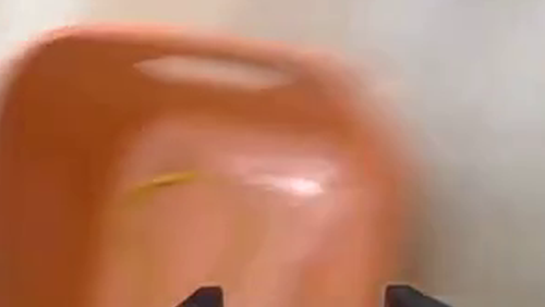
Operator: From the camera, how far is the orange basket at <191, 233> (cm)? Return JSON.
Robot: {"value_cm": 18.7}
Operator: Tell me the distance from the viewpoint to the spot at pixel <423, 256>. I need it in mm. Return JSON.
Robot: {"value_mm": 169}
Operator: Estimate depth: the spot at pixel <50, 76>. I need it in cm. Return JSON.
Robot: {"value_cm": 15.3}
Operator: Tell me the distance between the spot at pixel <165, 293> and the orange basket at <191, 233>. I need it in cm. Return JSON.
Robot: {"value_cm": 2.1}
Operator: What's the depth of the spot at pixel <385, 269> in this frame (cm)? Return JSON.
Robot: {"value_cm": 17.0}
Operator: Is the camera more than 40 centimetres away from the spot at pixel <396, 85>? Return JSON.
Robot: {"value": false}
